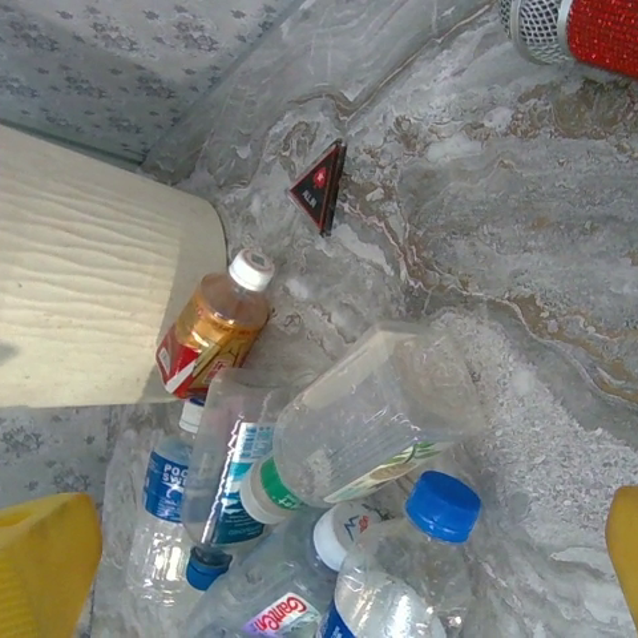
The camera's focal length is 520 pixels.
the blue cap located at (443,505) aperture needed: 0.029 m
